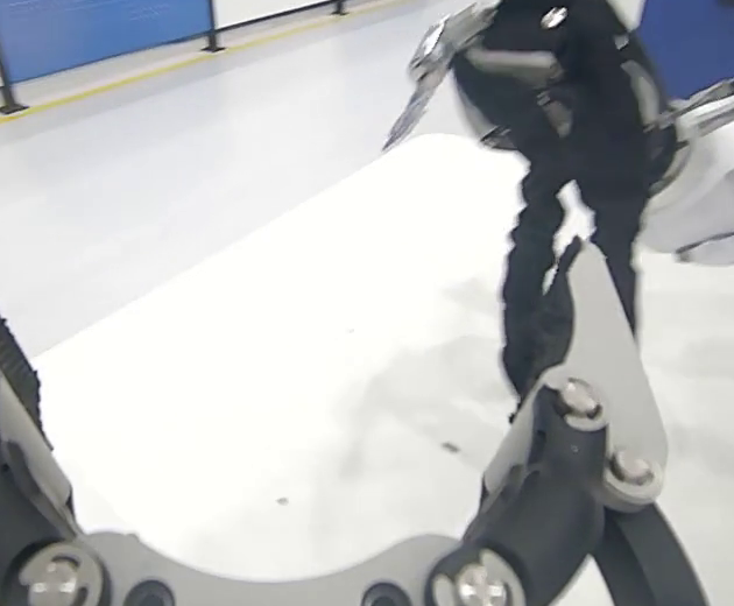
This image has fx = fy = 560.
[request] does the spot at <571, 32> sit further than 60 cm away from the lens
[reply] nope
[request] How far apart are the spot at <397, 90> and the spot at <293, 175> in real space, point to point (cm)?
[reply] The distance is about 111.8 cm.
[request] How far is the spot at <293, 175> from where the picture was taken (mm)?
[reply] Around 2073 mm.
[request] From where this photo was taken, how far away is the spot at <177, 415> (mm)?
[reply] It's about 415 mm away.
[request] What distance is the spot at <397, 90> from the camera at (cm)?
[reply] Approximately 287.7 cm.
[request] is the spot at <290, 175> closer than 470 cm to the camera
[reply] yep
